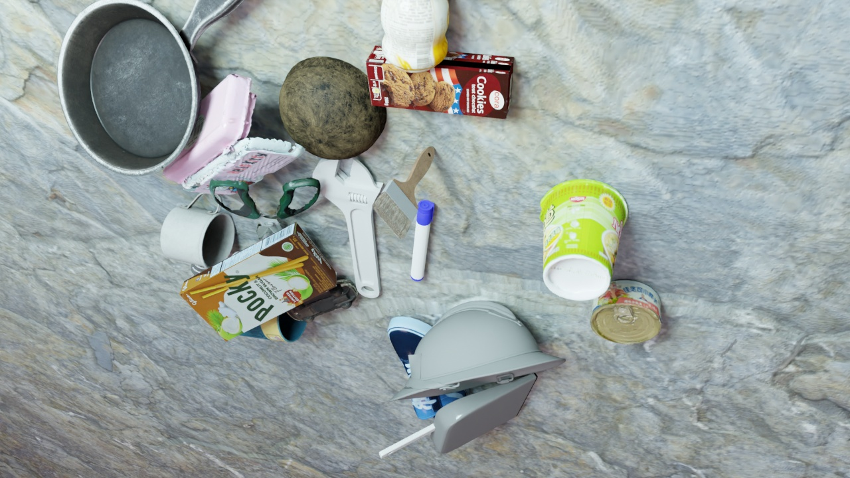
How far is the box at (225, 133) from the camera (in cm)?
71.1
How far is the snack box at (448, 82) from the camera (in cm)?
61.1
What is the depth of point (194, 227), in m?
0.825
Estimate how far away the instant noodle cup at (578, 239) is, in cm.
67.1
